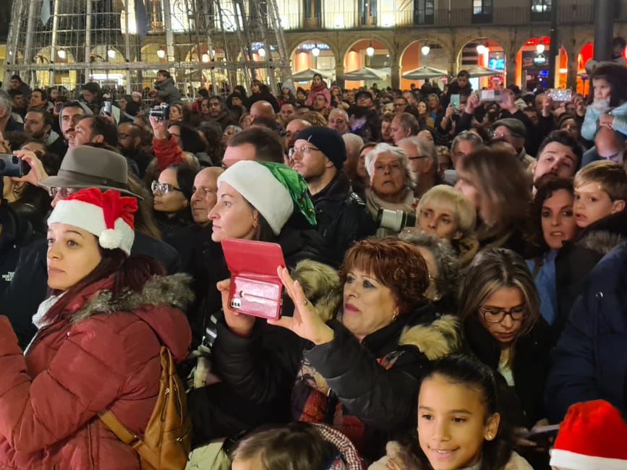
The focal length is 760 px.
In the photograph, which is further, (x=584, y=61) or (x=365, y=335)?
(x=584, y=61)

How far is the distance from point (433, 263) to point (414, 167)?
2.76 meters

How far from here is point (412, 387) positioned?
8.15ft

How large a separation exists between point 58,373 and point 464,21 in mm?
34616

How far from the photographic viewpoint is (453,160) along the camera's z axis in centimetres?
691

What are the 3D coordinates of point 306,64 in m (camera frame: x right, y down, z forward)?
(-0.35, -8.41, 37.62)

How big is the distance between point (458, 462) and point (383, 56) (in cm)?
3748

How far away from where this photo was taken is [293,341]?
294 cm

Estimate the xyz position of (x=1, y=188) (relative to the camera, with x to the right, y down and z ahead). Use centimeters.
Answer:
(-169, -25, 418)

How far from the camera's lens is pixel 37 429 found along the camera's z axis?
8.14ft

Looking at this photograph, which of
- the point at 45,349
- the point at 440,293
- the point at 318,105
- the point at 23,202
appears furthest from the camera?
the point at 318,105

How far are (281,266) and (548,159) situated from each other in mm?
3658

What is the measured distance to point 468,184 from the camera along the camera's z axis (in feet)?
15.1

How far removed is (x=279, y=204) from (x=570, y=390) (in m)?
1.40

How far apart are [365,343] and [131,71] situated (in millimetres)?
14836

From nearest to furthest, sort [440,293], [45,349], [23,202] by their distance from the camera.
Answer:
[45,349] → [440,293] → [23,202]

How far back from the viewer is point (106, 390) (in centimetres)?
252

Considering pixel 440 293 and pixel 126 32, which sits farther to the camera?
pixel 126 32

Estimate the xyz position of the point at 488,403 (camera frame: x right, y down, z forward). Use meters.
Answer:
(0.54, 0.52, 2.35)

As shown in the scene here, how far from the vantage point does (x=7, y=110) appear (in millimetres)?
7644

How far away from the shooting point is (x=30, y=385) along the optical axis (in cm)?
254

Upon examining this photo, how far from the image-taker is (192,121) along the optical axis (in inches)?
381
